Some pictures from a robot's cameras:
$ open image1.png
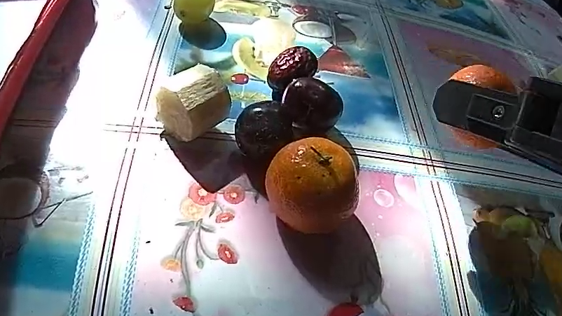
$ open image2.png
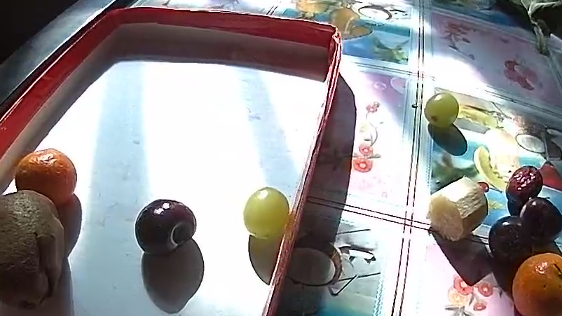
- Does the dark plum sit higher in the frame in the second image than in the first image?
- No
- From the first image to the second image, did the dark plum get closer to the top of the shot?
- No
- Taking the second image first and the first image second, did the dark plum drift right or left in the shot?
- Right
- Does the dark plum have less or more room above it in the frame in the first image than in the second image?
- Less
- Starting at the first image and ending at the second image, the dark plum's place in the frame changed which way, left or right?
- Left
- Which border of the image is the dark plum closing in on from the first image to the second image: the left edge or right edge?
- Left edge
